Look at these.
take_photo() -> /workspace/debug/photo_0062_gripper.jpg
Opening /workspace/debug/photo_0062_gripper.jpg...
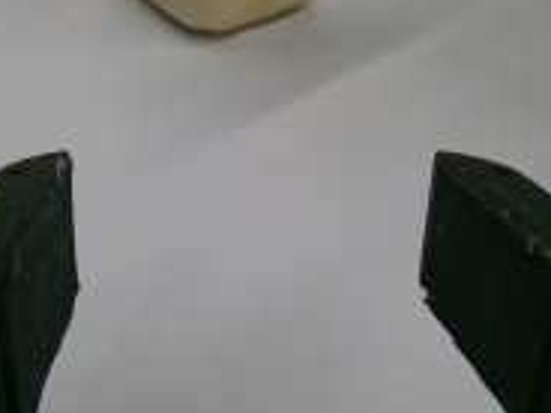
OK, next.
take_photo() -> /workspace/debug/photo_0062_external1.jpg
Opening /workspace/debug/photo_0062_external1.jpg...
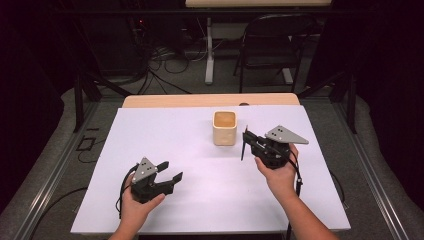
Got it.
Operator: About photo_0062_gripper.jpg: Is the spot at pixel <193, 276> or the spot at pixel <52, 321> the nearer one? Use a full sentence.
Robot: The spot at pixel <193, 276> and the spot at pixel <52, 321> differ in depth, and the closer of them is the spot at pixel <52, 321>.
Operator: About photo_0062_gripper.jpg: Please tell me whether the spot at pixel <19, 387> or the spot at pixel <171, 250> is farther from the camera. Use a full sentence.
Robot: Of the spot at pixel <19, 387> and the spot at pixel <171, 250>, the one sitting further away is the spot at pixel <171, 250>.
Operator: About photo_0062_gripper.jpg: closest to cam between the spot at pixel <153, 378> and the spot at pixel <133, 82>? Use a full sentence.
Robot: Comparing the spot at pixel <153, 378> with the spot at pixel <133, 82>, the nearer to the camera is the spot at pixel <153, 378>.
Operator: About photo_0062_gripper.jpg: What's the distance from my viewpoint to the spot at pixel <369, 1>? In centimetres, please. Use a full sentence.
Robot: The depth of the spot at pixel <369, 1> is 34.6 centimetres.
